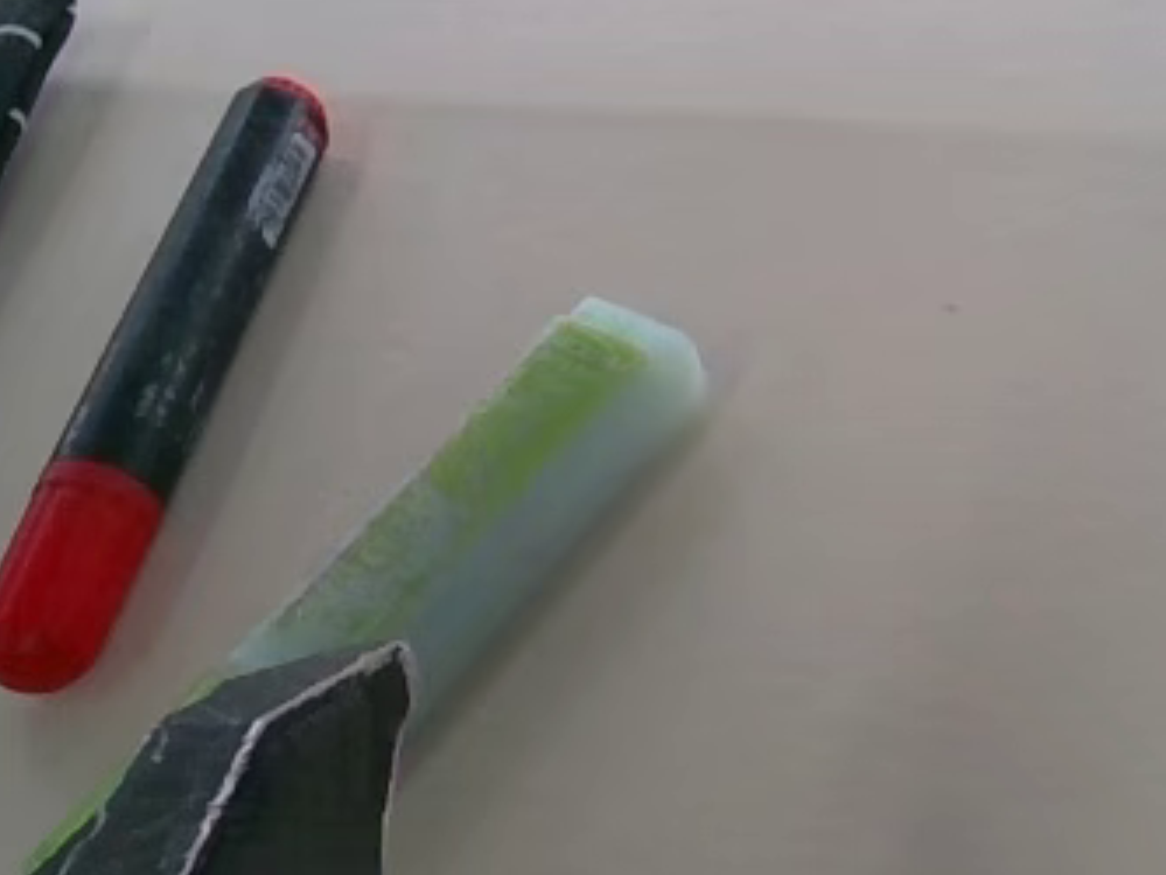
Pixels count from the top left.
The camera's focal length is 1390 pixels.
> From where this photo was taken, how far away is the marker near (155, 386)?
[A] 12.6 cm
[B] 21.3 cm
B
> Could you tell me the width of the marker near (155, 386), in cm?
1.8 cm
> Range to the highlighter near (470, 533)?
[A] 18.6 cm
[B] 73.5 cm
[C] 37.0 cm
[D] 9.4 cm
A
